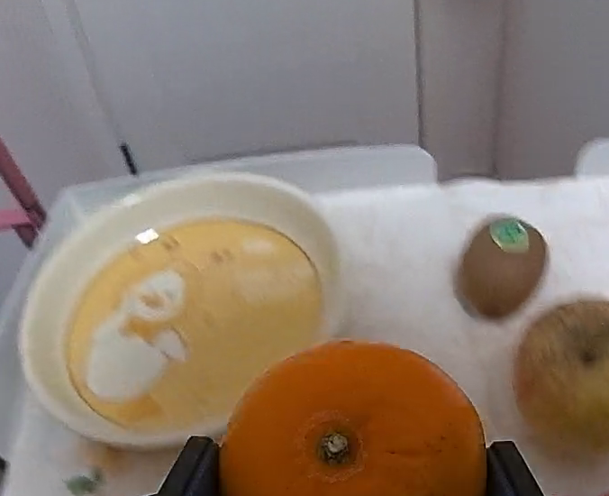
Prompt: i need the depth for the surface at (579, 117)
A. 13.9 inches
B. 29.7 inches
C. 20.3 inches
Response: B

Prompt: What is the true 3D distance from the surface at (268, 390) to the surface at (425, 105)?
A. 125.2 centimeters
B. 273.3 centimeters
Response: A

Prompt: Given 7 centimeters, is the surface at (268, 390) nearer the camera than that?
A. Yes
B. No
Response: B

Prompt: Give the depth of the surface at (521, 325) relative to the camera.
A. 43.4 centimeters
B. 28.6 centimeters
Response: B

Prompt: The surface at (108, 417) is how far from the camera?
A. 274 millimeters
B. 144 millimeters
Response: A

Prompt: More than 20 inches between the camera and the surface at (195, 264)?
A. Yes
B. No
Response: B

